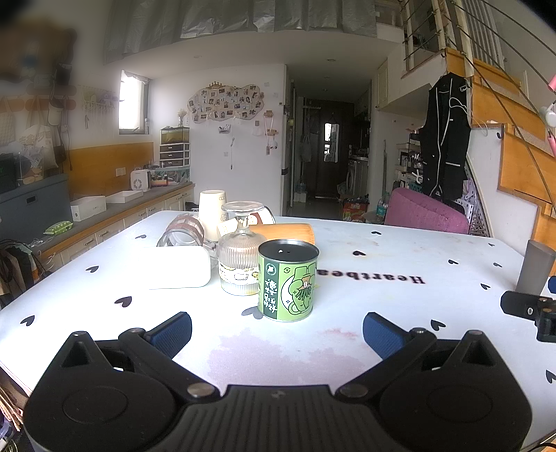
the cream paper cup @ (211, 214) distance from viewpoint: 0.51 m
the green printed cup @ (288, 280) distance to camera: 0.28 m
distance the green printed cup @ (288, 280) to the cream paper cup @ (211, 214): 0.30 m
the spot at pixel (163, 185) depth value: 2.53 m
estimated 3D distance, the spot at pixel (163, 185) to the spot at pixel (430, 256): 2.66 m
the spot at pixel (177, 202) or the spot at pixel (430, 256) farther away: The spot at pixel (177, 202)
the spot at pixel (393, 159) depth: 2.34 m
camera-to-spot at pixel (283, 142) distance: 2.63 m
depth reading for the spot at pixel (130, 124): 2.35 m
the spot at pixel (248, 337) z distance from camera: 0.27 m
